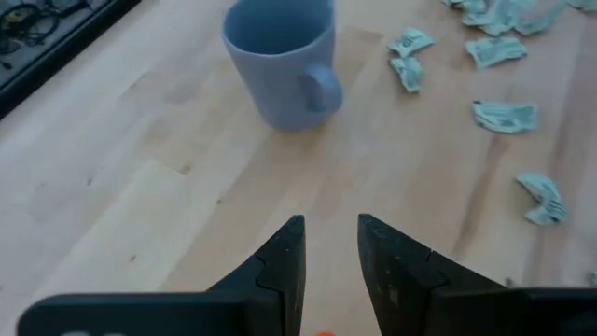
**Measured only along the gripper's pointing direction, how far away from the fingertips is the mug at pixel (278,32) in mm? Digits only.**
203

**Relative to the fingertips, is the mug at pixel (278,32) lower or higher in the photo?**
higher

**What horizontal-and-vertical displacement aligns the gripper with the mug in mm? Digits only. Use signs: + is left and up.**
[+31, +81]

